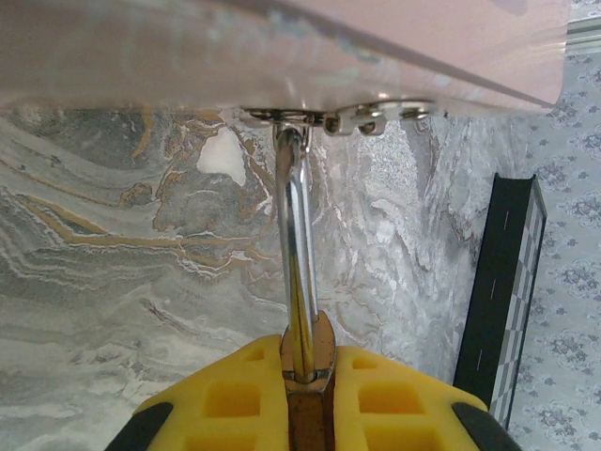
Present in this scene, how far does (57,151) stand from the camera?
0.291 feet

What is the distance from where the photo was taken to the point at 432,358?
0.343 metres

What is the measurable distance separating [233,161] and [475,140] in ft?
1.004

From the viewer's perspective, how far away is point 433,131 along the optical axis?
10.72 inches

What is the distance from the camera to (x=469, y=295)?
1.367ft

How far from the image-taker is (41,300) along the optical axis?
90mm

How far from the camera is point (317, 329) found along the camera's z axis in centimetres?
8.3

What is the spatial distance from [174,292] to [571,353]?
0.684 m

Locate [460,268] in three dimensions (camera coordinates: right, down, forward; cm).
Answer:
(15.9, 4.3, 37.6)

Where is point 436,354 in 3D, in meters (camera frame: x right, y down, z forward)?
(0.125, 0.123, 0.350)

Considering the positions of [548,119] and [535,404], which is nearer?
[535,404]

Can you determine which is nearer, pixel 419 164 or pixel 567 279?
pixel 419 164

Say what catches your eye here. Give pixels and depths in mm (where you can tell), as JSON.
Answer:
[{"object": "pink tin", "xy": [282, 47]}, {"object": "brass padlock", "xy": [310, 385], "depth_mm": 75}]

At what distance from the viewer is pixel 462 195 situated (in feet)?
1.148

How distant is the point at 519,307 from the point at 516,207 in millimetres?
134

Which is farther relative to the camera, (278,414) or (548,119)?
(548,119)

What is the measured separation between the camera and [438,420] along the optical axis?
0.057 metres

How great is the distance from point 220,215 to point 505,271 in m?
0.380
